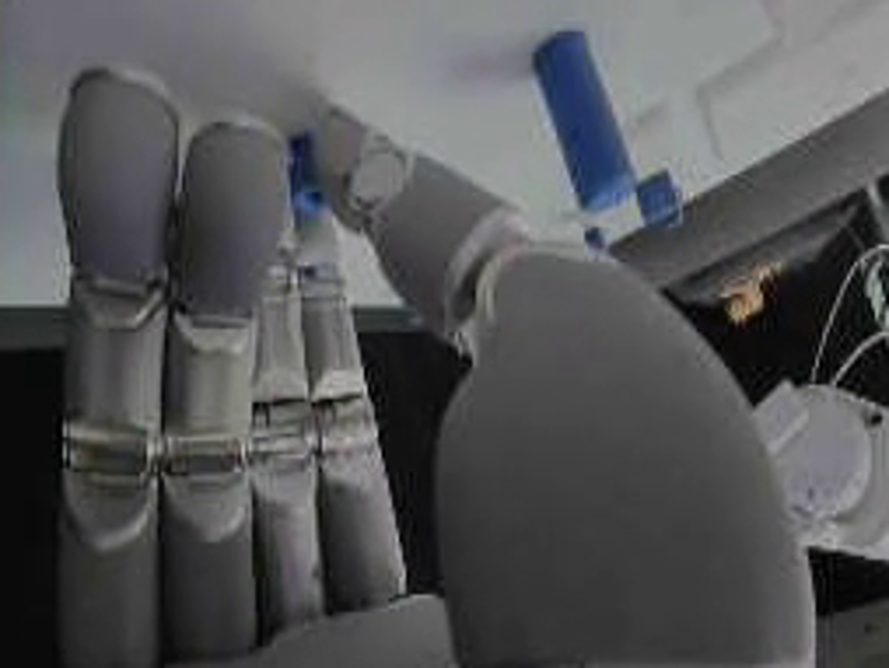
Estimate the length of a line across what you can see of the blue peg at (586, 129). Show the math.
Real size: about 4.4 cm
Opposite edges: (553, 33), (614, 208)
Size in the image = sqrt((614 - 553)^2 + (208 - 33)^2) = 185 px
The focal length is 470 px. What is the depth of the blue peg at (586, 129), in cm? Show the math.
Distance from the camera = focal length * real size / size in the image = 470 * 4.4 / 185 = 11.2 cm
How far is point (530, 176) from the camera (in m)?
0.212
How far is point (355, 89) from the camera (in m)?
0.132
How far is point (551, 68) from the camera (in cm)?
11.9
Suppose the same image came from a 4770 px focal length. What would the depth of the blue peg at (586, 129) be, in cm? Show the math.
Distance from the camera = focal length * real size / size in the image = 4770 * 4.4 / 185 = 113.4 cm
